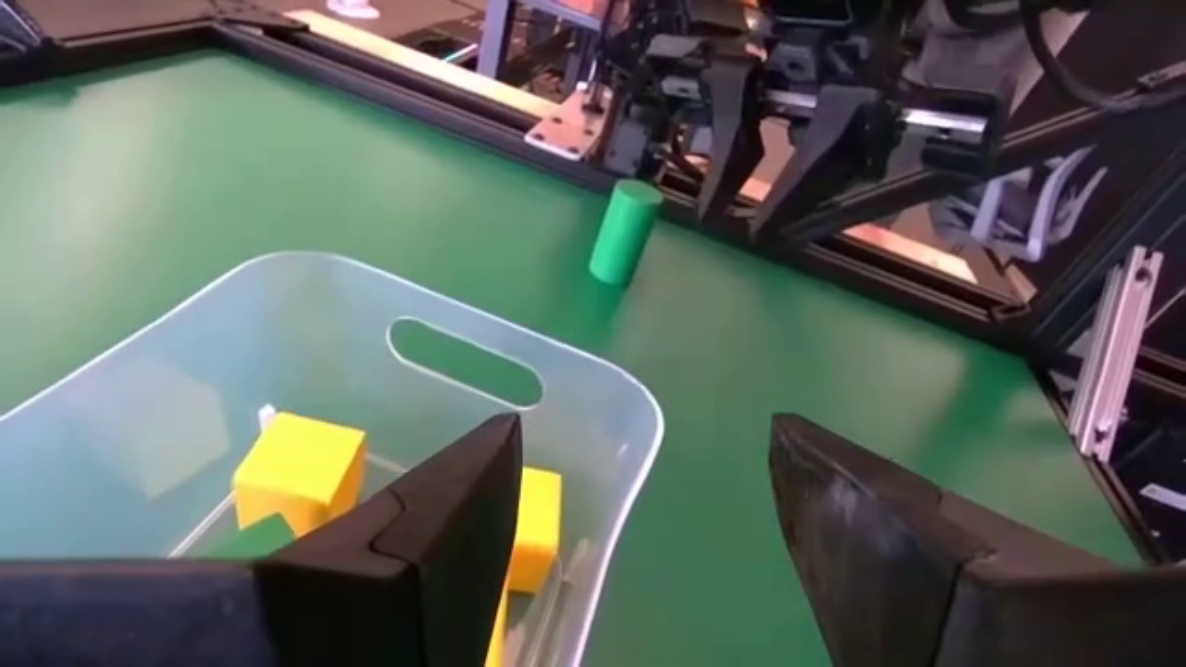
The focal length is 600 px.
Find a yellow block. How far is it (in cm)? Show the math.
Location: (538, 534)
Edges: (529, 591), (545, 472)
Span in pixels = sqrt((545 - 529)^2 + (591 - 472)^2) = 120 px
Real span: about 4.0 cm
Depth = focal length * real span / span in pixels = 600 * 4.0 / 120 = 20.0 cm
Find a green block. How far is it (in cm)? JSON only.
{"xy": [269, 534], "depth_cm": 16.5}
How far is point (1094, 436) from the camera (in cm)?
39.9
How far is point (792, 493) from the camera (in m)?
0.096
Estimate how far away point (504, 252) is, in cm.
38.0
